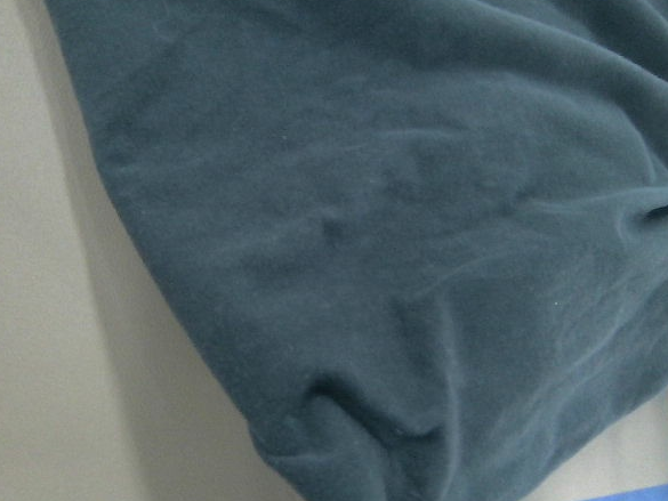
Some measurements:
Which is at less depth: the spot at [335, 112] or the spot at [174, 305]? The spot at [174, 305] is nearer.
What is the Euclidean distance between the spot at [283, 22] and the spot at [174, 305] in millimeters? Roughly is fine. Around 108 mm, point to point.
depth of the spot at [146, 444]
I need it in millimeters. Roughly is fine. 159 mm, roughly.
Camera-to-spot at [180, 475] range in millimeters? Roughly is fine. Around 162 mm.
